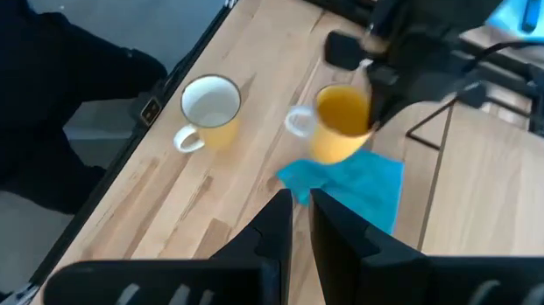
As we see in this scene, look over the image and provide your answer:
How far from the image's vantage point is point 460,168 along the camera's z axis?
415mm

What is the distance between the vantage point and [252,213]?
50.3cm

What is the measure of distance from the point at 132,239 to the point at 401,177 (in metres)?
0.49

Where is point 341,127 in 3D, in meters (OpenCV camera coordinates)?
(0.098, -0.036, 0.401)

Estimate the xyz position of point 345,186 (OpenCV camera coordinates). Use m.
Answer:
(0.134, 0.062, 0.515)

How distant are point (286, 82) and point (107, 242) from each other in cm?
44.4

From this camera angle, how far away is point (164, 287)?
0.117 ft

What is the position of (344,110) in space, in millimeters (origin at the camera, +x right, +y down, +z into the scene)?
(100, -58, 390)

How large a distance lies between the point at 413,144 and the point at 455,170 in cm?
18.2

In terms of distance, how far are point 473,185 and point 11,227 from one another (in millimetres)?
1641

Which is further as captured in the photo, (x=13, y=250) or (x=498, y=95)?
(x=13, y=250)

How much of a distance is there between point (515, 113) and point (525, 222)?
14.53 inches

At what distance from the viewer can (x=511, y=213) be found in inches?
15.60

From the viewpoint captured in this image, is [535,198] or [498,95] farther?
[498,95]

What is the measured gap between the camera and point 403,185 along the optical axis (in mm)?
553

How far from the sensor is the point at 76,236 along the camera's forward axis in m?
0.46

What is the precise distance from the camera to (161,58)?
1609 millimetres

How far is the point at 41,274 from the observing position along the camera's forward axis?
1.431 ft

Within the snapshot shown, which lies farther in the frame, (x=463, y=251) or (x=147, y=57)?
(x=147, y=57)

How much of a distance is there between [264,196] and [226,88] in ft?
0.66

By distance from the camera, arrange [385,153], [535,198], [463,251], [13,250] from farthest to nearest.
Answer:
1. [13,250]
2. [385,153]
3. [535,198]
4. [463,251]

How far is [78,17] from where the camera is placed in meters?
1.65

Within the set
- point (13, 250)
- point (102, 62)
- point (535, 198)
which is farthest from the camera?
point (13, 250)
